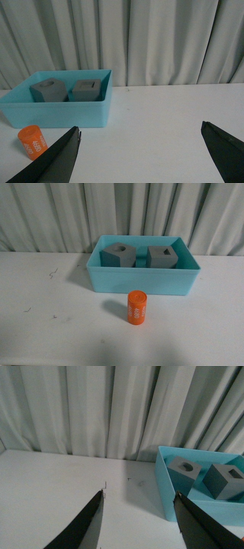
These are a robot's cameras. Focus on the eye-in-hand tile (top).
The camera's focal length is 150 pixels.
In this image, the point at 9,29 is behind the orange cylinder located at 32,142 by roughly 0.223 m.
In camera coordinates, the point at 119,166 has a depth of 0.362 m.
The point at 208,109 appears at a camera distance of 0.544 m.
